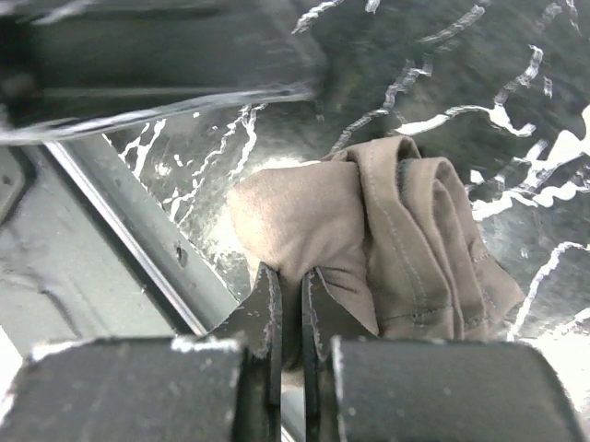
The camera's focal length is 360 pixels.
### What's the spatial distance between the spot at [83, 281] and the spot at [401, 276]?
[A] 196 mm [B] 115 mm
A

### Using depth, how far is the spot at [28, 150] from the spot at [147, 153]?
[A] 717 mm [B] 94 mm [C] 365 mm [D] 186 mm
B

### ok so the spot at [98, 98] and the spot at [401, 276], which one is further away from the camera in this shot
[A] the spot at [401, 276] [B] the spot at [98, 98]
A

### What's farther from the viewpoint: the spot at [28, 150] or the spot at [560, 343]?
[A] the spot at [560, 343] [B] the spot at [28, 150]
B

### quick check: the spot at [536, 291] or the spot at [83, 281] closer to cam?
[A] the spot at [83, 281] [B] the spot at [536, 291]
B

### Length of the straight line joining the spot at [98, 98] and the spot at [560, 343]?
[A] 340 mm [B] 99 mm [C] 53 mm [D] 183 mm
D

